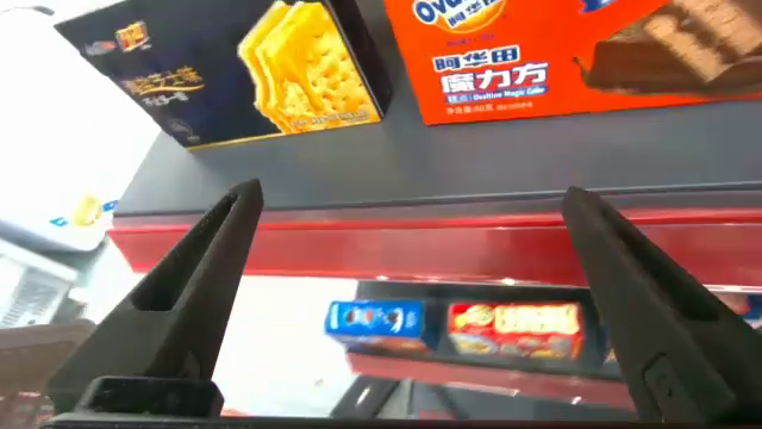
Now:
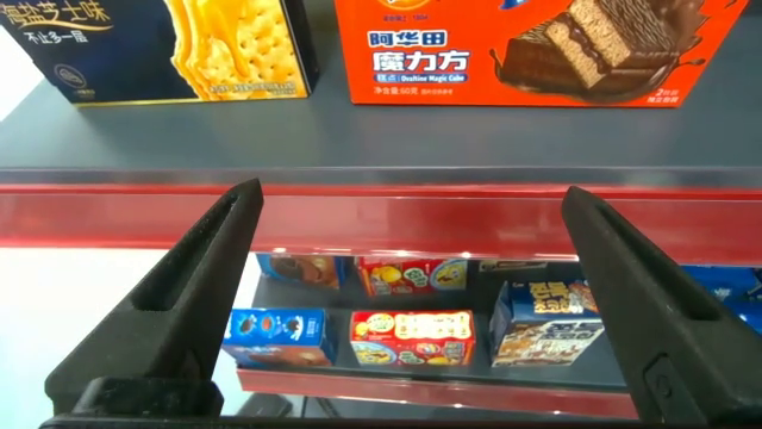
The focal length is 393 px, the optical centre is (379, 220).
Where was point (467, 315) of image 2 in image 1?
[574, 308]
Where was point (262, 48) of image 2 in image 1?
[332, 84]
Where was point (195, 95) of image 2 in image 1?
[279, 130]
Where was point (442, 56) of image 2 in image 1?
[516, 71]
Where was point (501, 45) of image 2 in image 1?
[587, 51]
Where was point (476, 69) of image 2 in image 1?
[558, 79]
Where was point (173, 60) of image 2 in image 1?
[256, 104]
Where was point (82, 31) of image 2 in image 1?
[183, 92]
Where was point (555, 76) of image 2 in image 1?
[660, 75]
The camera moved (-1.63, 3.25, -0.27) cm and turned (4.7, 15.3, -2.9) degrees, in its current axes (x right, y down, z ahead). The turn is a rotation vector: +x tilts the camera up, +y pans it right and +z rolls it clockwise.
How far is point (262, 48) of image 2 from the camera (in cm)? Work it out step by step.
Match in image 1: (332, 84)
Lens distortion: small
With the camera's turn undone = (332, 84) rotated by (-4.7, -15.3, 2.9) degrees = (229, 106)
Parallax in y = 106 - 48 = 58 px
Pixels from centre = 106 - 220 = -114 px
Depth = (focal length * move down - pixels from centre * move ahead) / parallax = (393 * 3.25 - (-114) * (-0.27)) / 58 = (1277.25 - 30.78) / 58 = 1246.47 / 58 = 21.5 cm
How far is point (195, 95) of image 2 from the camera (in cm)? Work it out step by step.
Match in image 1: (279, 130)
Lens distortion: small
With the camera's turn undone = (279, 130) rotated by (-4.7, -15.3, 2.9) degrees = (163, 147)
Parallax in y = 147 - 95 = 52 px
Pixels from centre = 147 - 220 = -73 px
Depth = (focal length * move down - pixels from centre * move ahead) / parallax = (393 * 3.25 - (-73) * (-0.27)) / 52 = (1277.25 - 19.71) / 52 = 1257.54 / 52 = 24.2 cm
